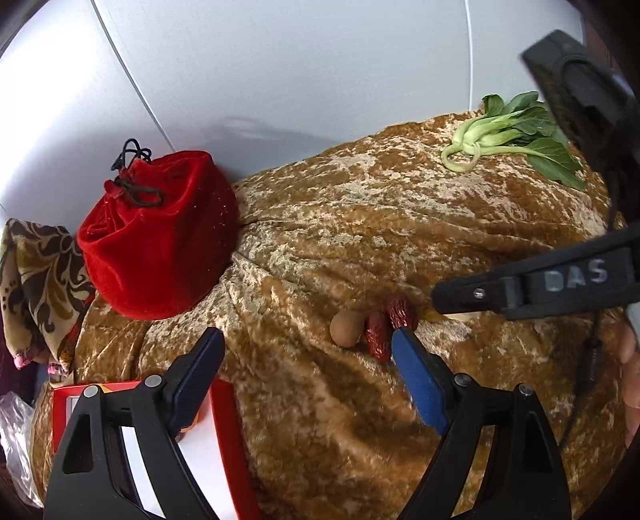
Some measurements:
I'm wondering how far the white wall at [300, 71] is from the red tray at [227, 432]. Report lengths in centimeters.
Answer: 30.7 centimeters.
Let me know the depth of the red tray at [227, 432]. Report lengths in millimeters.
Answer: 114 millimeters.
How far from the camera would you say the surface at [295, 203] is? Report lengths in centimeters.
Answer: 22.1 centimeters.
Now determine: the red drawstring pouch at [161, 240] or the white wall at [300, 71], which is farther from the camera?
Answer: The white wall.
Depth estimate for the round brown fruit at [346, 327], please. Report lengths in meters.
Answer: 0.143 meters.
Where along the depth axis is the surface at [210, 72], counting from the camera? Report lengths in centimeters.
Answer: 17.7 centimeters.
